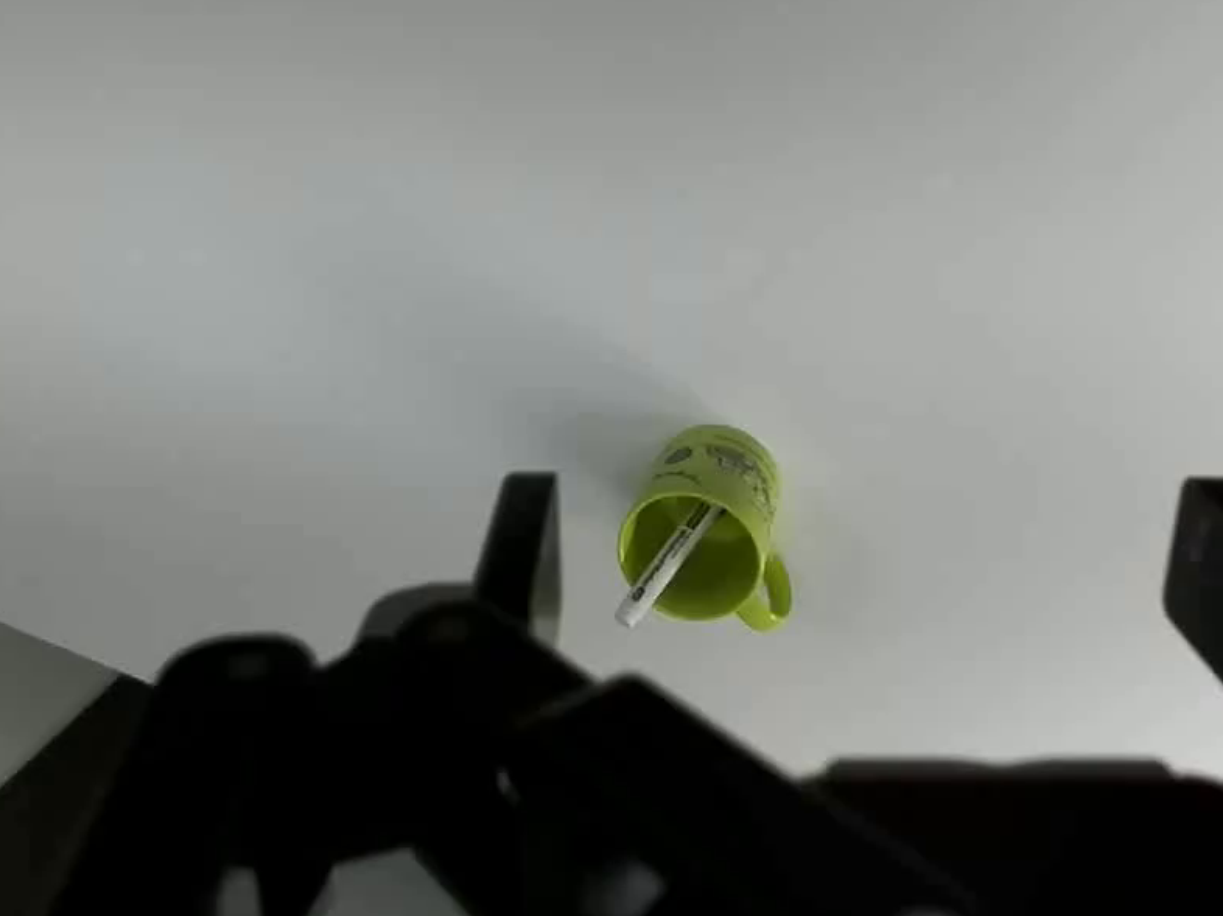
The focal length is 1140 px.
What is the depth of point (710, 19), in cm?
62.9
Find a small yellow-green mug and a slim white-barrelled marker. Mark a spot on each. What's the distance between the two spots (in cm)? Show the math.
Small yellow-green mug: at (718, 465), depth ≈ 67.2 cm
Slim white-barrelled marker: at (655, 579), depth ≈ 65.8 cm
Offset across the image ≈ 7.4 cm
Depth offset = 67.2 − 65.8 = 1.4 cm
Total distance = √(offset across the image² + depth offset²) = √(7.4² + 1.4²) = 7.5 cm
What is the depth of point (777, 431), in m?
0.714
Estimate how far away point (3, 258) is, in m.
0.792
